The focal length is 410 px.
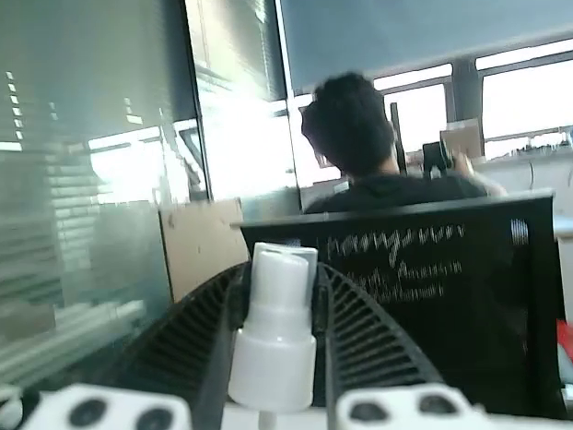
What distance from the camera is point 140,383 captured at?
3.39 inches

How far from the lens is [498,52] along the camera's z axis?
1.939 m

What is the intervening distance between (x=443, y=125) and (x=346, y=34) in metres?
0.672

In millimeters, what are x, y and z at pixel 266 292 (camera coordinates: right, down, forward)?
(-6, 24, 128)

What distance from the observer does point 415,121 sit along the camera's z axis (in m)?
2.137

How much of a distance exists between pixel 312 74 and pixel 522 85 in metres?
1.016

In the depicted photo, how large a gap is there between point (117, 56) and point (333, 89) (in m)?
0.593

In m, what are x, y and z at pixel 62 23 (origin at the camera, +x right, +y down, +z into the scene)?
(-0.500, -0.426, 0.935)

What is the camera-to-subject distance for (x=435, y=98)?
6.851ft

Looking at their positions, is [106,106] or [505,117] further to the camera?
[505,117]

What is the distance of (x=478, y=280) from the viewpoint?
0.625 meters

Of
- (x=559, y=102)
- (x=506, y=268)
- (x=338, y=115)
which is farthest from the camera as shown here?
(x=559, y=102)

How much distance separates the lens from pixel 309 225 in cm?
66.1

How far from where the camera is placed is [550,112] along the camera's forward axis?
195.0cm

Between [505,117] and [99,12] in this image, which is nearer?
[99,12]

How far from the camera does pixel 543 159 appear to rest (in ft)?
6.497

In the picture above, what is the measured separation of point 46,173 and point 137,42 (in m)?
0.481

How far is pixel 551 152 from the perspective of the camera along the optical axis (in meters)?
1.969

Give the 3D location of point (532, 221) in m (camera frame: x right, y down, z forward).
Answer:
(0.349, 0.010, 0.586)

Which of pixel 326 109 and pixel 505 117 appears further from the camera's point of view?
pixel 505 117

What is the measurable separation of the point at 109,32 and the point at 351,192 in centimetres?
74.3

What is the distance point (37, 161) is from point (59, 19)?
13.12 inches

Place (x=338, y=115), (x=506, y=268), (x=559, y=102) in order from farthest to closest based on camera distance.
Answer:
1. (x=559, y=102)
2. (x=338, y=115)
3. (x=506, y=268)
